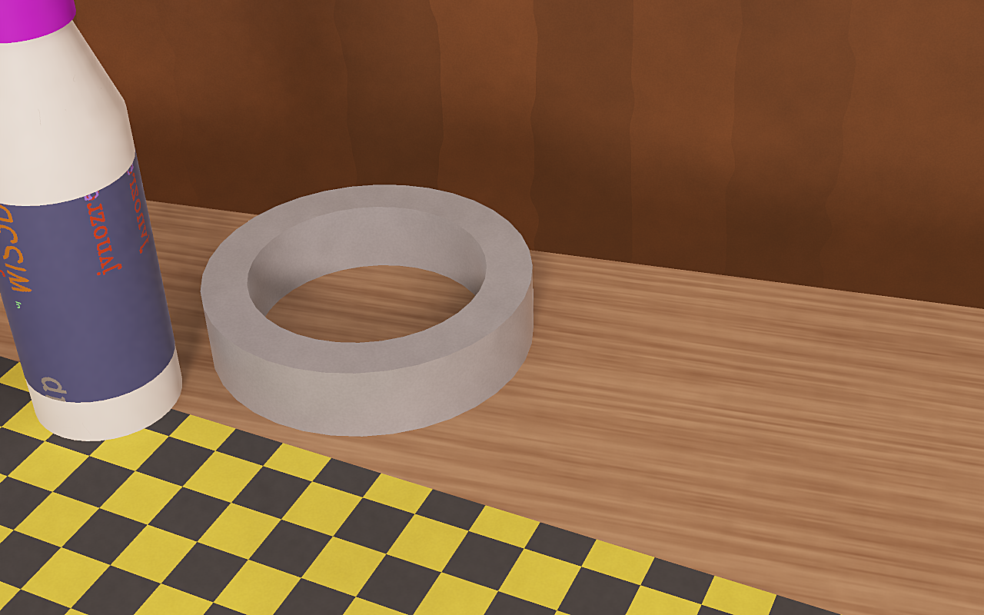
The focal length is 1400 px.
depth from camera for point (44, 336) 0.40 m
How much distance separates the camera from point (822, 298)? 0.47 m
does point (39, 230) sit closer to the lens than point (0, 307) does yes
